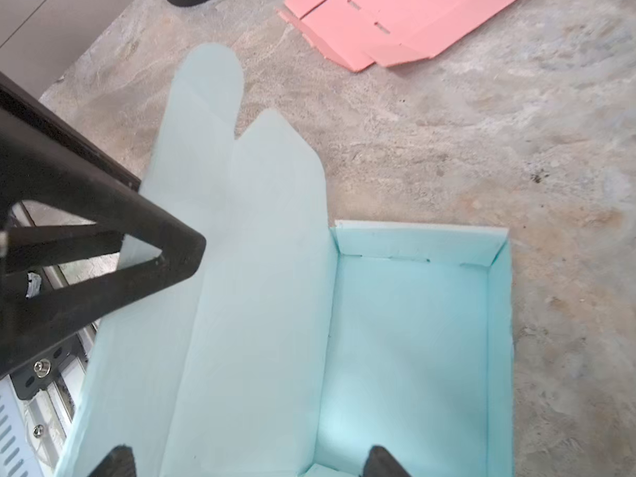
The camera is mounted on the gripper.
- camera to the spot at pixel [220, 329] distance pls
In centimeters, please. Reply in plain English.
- The distance from the camera to the spot at pixel [220, 329] is 15.4 cm.
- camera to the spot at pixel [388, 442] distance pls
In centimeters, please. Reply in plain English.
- The distance from the camera to the spot at pixel [388, 442] is 23.1 cm.
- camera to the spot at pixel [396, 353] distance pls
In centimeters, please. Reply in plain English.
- The distance from the camera to the spot at pixel [396, 353] is 25.2 cm.
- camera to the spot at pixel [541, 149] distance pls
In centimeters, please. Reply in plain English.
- The distance from the camera to the spot at pixel [541, 149] is 29.7 cm.
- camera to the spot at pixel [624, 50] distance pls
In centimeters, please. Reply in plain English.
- The distance from the camera to the spot at pixel [624, 50] is 31.8 cm.
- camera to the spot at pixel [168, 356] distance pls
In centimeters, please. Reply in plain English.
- The distance from the camera to the spot at pixel [168, 356] is 12.6 cm.
